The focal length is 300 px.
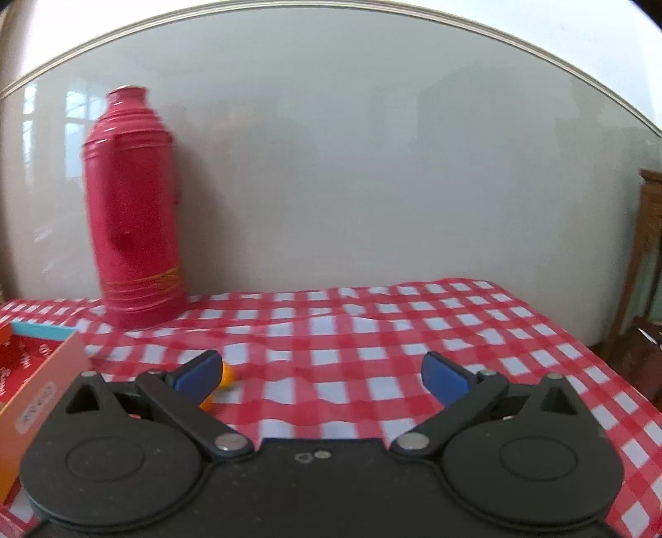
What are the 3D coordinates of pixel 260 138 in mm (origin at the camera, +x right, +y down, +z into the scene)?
(-103, -234, 464)

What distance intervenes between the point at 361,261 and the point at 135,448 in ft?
1.69

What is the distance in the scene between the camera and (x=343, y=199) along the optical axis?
510 mm

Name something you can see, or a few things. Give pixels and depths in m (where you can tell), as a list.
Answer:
- tall red thermos (135, 206): 0.344 m
- orange (226, 374)

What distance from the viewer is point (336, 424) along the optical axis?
0.25m

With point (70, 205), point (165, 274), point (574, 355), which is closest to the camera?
point (574, 355)

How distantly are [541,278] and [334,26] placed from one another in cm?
69.3

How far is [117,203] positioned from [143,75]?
0.969 feet

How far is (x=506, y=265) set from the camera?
579 mm

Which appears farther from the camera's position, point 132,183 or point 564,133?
point 564,133

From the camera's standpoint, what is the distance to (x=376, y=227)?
0.53m

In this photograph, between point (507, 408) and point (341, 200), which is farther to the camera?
point (341, 200)

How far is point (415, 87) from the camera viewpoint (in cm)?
45.1

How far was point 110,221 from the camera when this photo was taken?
1.032 feet

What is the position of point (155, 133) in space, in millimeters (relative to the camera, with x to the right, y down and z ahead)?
(-227, -199, 339)

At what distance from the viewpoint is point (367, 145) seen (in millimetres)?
483

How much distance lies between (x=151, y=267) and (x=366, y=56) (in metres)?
0.49

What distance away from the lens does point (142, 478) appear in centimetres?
4.0
